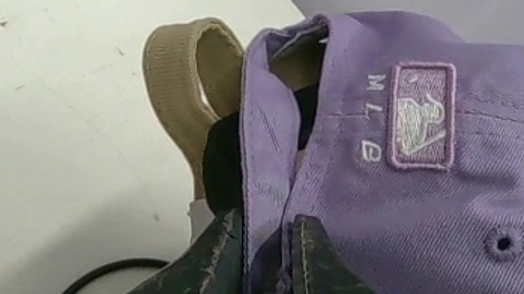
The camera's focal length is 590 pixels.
(1) Which way, and how far, should the hand shift sideways to be centered on the lavender hat?
Solution: Right 5.7 centimetres.
